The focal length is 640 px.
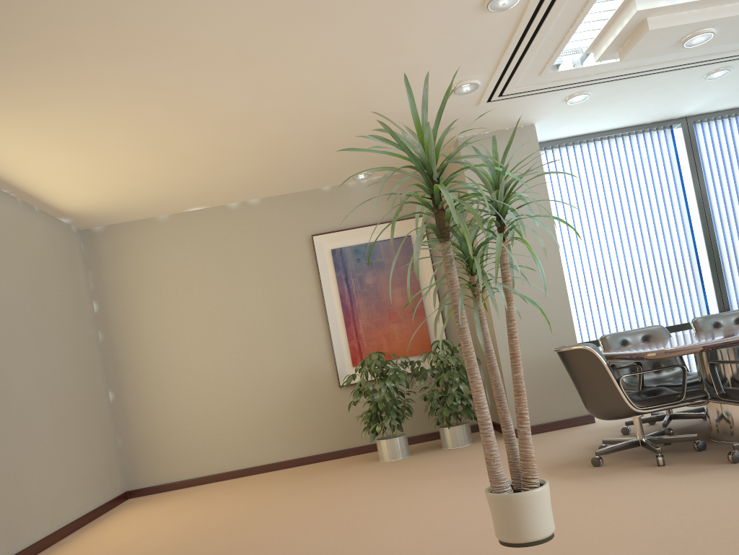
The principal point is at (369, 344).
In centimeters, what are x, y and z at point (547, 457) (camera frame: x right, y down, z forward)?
(140, 89, 503)

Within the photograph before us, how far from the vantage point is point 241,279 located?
7167 millimetres

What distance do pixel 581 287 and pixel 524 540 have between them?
519cm

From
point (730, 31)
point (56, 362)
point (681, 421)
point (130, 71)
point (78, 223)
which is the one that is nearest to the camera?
point (130, 71)

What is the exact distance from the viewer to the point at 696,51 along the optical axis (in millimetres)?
5310

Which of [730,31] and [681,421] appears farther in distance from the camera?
[681,421]

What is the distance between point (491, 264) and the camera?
6.32m

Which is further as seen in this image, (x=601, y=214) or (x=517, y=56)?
(x=601, y=214)

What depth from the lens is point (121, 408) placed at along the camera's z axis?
279 inches

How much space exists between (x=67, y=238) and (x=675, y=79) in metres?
6.22

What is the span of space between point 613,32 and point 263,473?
5310 millimetres

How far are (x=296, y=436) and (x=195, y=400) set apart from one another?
1189mm

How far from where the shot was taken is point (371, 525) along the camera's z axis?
395 cm

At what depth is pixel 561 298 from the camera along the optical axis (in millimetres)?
6335

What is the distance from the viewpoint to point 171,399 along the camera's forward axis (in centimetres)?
710

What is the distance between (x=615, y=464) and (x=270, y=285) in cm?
423

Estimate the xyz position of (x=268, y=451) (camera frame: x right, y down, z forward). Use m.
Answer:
(-1.13, 1.18, 7.11)

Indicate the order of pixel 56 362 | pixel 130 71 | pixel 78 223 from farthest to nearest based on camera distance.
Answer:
pixel 78 223, pixel 56 362, pixel 130 71

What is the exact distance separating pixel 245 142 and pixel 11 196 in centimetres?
217

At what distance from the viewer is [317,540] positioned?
385 centimetres

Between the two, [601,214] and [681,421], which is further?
[601,214]

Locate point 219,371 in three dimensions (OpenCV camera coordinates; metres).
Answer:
(-1.68, 0.29, 7.12)

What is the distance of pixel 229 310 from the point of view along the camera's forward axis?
23.5ft
